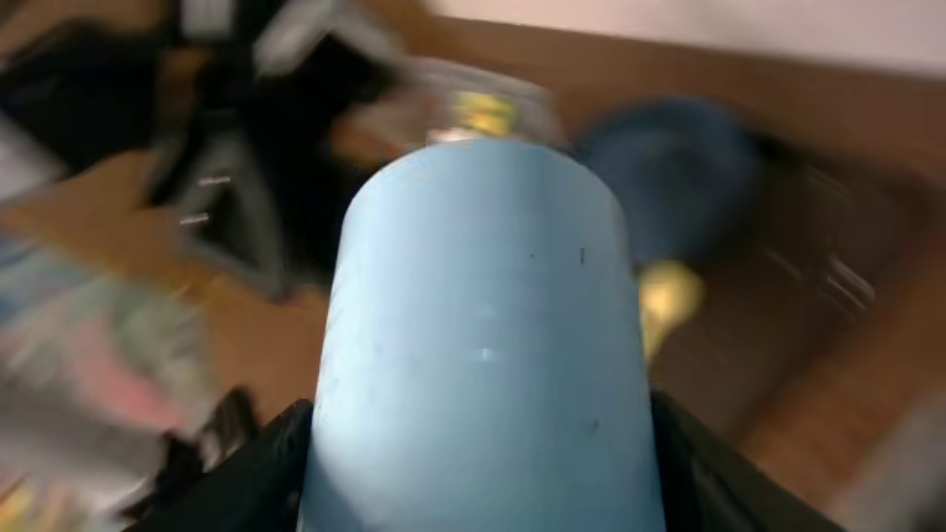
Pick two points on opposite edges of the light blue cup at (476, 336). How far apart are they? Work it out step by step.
Real size ≈ 6.1 cm
Edges: (325, 336), (640, 336)
Size in pixels = 640 - 325 = 315 px
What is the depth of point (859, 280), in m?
0.344
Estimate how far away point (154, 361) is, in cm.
106.7
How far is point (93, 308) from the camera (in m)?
0.964
